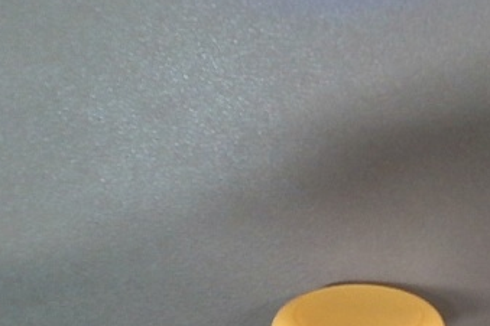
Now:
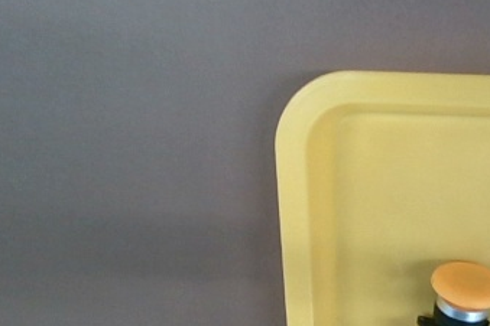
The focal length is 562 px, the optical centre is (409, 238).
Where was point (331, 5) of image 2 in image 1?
out of view
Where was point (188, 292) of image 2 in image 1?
out of view
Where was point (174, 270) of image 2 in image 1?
out of view
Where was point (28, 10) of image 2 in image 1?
out of view
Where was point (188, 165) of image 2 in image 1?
out of view
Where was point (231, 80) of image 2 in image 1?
out of view
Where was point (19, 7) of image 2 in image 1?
out of view
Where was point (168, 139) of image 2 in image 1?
out of view
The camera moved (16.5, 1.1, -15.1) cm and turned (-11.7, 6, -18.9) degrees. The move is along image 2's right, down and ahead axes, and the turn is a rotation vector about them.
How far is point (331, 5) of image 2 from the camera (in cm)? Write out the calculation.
In image 1: out of view, so can't triangulate
Depth by eye: about 25.7 cm
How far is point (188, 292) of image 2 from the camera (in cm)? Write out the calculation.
In image 1: out of view, so can't triangulate
Depth by eye: about 31.9 cm
